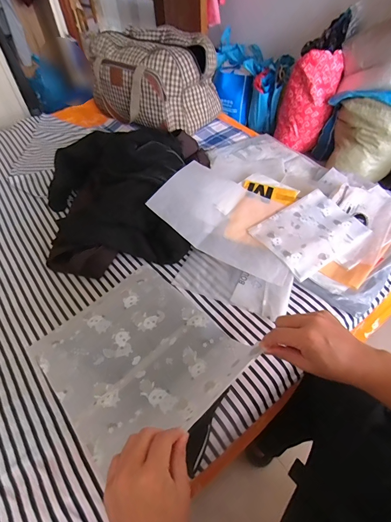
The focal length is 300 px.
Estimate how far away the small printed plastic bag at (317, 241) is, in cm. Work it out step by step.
Opposite edges: (249, 230), (371, 232)
Physical size ≈ 32.8 cm
Size in pixels = sqrt((371 - 249)^2 + (232 - 230)^2) = 122 px
Distance from the camera = focal length * physical size / size in pixels = 300 * 32.8 / 122 = 80.7 cm
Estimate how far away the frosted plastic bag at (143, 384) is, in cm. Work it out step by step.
Opposite edges: (93, 466), (259, 347)
Physical size ≈ 34.8 cm
Size in pixels = sqrt((259 - 93)^2 + (466 - 347)^2) = 204 px
Distance from the camera = focal length * physical size / size in pixels = 300 * 34.8 / 204 = 51.2 cm
